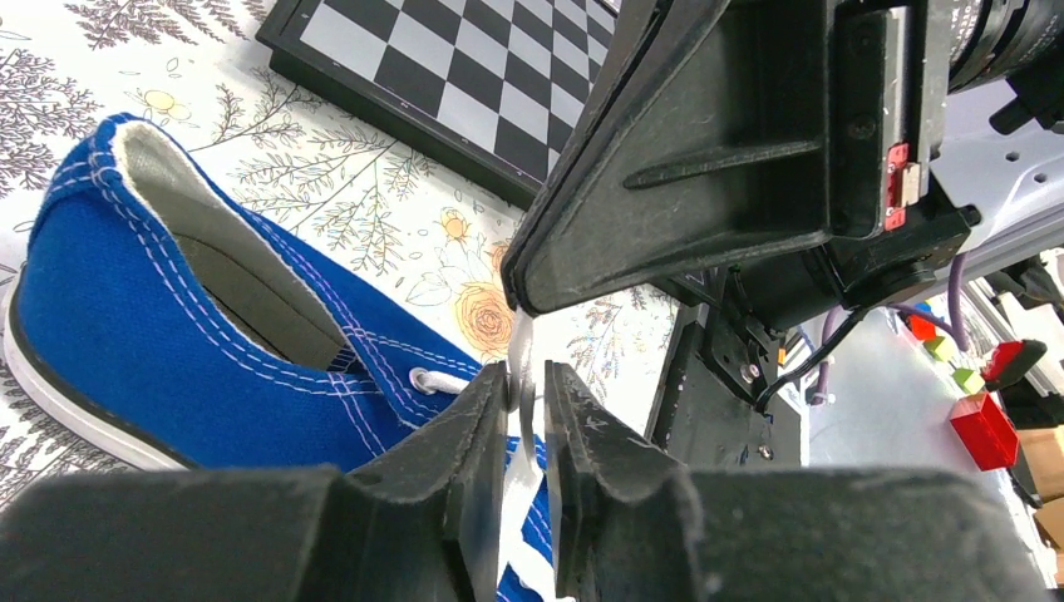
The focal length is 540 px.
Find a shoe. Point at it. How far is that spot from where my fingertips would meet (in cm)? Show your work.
Where the fingertips would meet: at (526, 374), depth ≈ 14.9 cm
Shoe: at (205, 348), depth ≈ 13.1 cm
Ahead = object depth - fingertip depth = 13.1 - 14.9 = -1.8 cm
Right of the fingertips ≈ -7.8 cm
Down from the fingertips ≈ -0.9 cm
Straight-line distance = √(ahead² + right² + down²) = √((-1.8)² + (-7.8)² + (-0.9)²) = 8.1 cm
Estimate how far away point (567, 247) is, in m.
0.118
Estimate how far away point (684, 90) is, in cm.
12.2
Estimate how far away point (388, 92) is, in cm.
26.7
